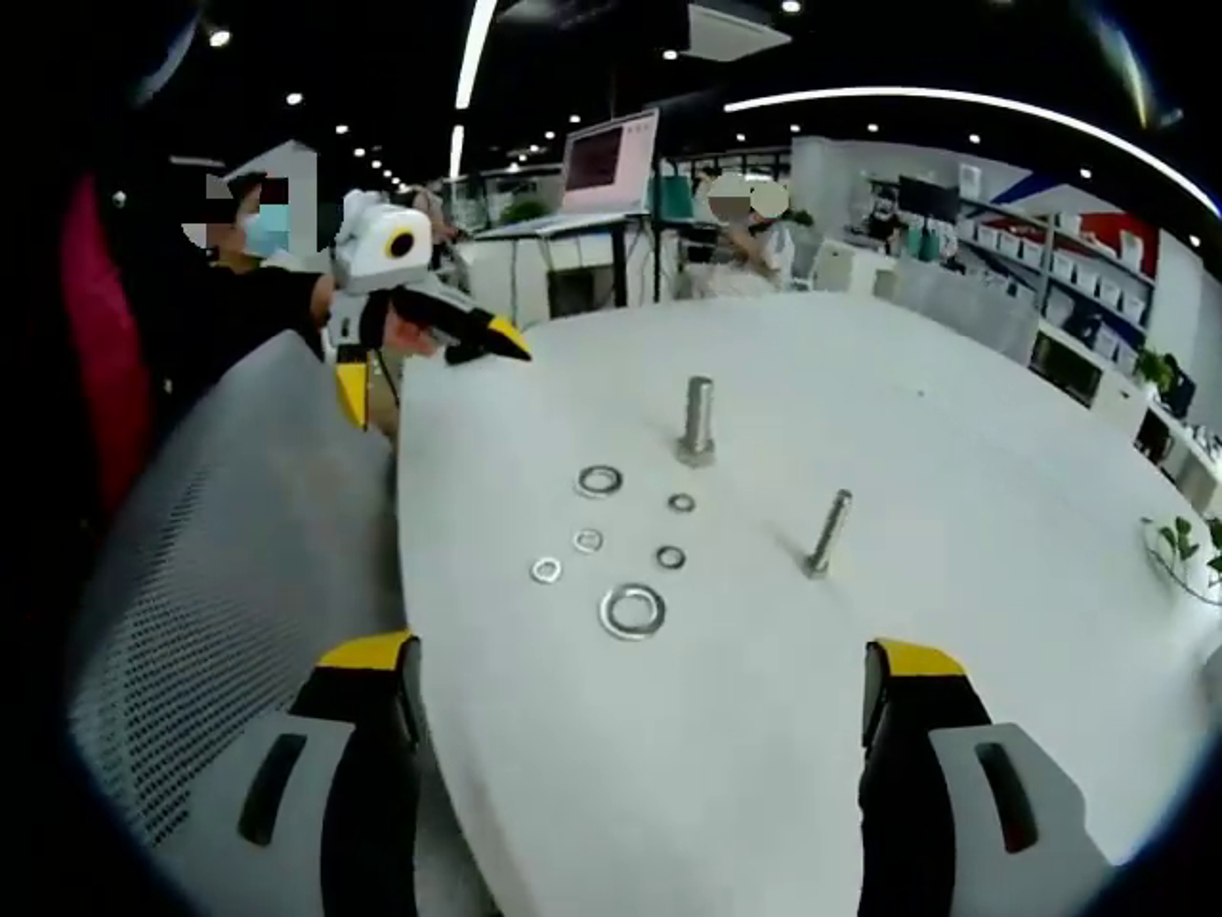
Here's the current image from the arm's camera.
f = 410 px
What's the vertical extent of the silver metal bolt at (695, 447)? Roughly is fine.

7 centimeters

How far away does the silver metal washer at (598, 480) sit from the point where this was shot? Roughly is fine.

30 centimeters

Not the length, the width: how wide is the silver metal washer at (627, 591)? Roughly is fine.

4 centimeters

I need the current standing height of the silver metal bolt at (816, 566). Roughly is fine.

7 centimeters

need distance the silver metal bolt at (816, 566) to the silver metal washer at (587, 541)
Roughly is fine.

15 centimeters

